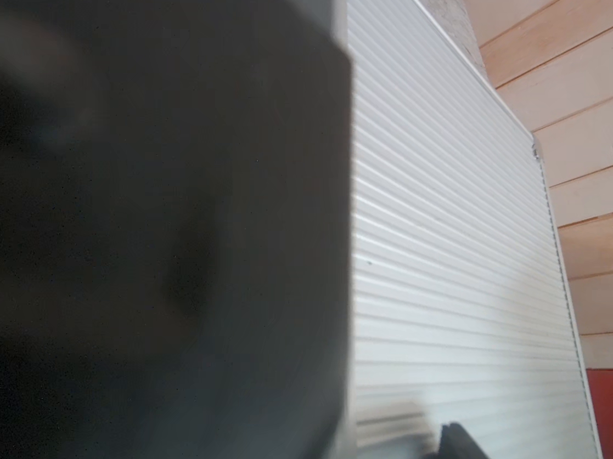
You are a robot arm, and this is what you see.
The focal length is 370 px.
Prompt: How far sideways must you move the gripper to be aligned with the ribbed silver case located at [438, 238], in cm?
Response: Right by 3.5cm.

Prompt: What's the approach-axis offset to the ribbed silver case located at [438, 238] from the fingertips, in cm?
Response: Approximately 4.4cm.

